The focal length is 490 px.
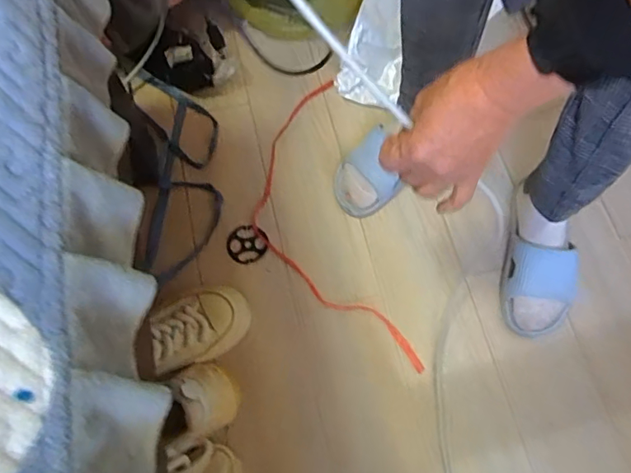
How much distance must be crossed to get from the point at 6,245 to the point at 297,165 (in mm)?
623

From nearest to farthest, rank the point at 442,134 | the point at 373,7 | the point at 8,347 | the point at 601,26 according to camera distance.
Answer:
the point at 8,347 < the point at 601,26 < the point at 442,134 < the point at 373,7

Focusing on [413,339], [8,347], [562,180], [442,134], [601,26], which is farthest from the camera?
[413,339]

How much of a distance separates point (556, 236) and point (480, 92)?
0.432 meters

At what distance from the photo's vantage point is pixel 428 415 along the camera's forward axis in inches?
27.06

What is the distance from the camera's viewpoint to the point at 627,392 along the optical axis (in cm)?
71.7

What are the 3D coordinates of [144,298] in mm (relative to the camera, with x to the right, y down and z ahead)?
(-89, 33, 258)

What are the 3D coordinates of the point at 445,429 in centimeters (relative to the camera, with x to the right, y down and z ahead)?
(18.0, 26.6, 68.0)

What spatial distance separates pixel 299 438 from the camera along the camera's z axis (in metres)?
0.696

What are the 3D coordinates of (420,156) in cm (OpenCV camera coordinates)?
(8.2, -6.3, 38.8)

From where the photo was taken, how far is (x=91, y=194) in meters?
0.257

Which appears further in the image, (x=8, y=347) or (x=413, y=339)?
(x=413, y=339)

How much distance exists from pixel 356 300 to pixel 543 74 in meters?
0.482

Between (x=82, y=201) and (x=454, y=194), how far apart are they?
12.10 inches

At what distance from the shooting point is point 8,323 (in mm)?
207

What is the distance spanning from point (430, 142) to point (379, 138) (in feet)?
1.370

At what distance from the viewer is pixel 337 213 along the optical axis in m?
0.790

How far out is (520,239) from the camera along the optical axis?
0.731 metres

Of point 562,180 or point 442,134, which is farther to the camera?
point 562,180

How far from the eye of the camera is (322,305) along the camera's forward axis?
746 mm

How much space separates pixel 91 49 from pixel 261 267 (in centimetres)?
48.5

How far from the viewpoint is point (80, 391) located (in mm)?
211
